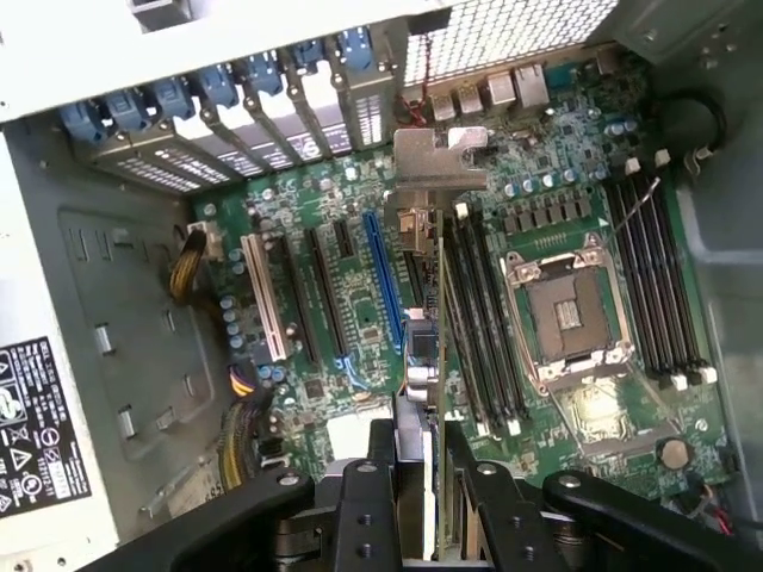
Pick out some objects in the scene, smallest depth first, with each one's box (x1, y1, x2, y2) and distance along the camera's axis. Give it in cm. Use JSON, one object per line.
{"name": "black cable bundle", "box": [218, 383, 273, 491], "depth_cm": 24.5}
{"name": "black cable bundle", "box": [169, 230, 206, 305], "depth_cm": 25.6}
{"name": "black cable bundle", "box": [658, 88, 728, 154], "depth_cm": 27.2}
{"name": "black RAM module", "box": [304, 229, 348, 358], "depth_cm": 31.3}
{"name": "black RAM module", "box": [278, 236, 321, 365], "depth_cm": 31.5}
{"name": "black RAM module", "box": [606, 173, 707, 379], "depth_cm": 31.7}
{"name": "silver CPU socket", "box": [505, 232, 634, 394], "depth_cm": 32.0}

